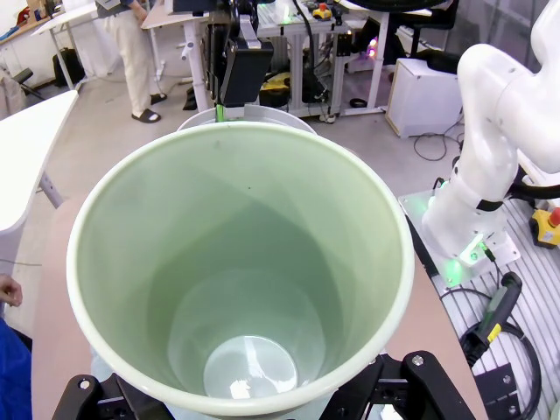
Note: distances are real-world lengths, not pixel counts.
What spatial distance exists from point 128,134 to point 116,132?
4.81 inches

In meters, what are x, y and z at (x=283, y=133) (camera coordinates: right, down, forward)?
(0.004, -0.031, 0.114)

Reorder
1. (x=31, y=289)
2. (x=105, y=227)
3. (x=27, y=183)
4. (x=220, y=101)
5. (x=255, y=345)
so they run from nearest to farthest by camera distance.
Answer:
(x=105, y=227), (x=255, y=345), (x=220, y=101), (x=27, y=183), (x=31, y=289)

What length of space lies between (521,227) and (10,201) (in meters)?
1.239

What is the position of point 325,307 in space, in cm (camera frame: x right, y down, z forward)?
(2.4, 4.1, 13.9)

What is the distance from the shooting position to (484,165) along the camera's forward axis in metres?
0.429

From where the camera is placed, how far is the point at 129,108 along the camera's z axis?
2410 millimetres

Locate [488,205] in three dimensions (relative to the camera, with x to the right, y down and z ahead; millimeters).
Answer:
(372, -20, 461)

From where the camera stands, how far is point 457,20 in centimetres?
256.4

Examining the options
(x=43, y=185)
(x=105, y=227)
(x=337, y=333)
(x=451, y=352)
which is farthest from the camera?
(x=43, y=185)

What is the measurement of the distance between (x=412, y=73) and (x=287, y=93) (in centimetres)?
80.9

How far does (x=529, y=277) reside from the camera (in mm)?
544

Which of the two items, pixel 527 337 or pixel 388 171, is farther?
pixel 388 171

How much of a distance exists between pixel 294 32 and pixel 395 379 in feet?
5.922

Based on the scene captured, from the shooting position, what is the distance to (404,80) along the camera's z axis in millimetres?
1737

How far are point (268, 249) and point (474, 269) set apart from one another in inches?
23.45

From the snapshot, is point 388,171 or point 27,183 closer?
point 27,183

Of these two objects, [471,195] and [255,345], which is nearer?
[255,345]

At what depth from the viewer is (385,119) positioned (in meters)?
2.146

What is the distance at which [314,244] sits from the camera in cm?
13.2

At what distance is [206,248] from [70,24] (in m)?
3.629

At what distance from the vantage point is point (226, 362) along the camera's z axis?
169mm

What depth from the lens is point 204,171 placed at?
119 millimetres
